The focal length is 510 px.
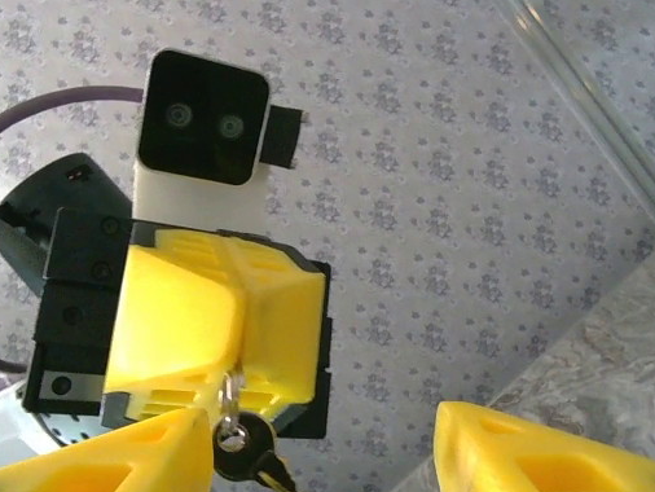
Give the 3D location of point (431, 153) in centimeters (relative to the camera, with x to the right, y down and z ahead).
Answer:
(15.7, -14.0, 76.3)

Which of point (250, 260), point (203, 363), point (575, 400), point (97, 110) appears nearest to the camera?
point (203, 363)

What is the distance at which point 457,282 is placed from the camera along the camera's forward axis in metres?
0.780

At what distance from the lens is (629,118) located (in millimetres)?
753

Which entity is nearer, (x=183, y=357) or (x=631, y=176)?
(x=183, y=357)

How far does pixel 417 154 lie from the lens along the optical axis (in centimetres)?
76.0

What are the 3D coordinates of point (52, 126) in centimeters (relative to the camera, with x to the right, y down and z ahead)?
(-38.6, -16.8, 69.4)

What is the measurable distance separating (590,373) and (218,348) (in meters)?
0.644

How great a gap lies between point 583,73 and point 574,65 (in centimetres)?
1.8

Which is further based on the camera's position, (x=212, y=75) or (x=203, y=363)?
(x=212, y=75)

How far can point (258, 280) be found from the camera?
0.115 metres

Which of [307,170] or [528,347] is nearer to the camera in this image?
[307,170]

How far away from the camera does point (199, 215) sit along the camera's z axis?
18.3 cm

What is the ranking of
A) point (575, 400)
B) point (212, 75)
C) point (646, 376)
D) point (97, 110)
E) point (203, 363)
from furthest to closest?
point (97, 110) > point (575, 400) > point (646, 376) > point (212, 75) > point (203, 363)

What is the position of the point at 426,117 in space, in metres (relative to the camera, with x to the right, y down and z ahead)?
(0.149, -0.194, 0.759)

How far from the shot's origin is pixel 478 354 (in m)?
0.790

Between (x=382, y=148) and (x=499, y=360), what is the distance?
37.6 centimetres

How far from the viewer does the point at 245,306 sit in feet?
0.336

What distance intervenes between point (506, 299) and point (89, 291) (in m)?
0.724

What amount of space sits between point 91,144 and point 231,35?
25.2 centimetres

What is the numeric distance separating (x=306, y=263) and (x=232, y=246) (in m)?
0.022

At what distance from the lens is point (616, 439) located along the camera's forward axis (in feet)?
1.714

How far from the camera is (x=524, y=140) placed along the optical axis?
0.780 m
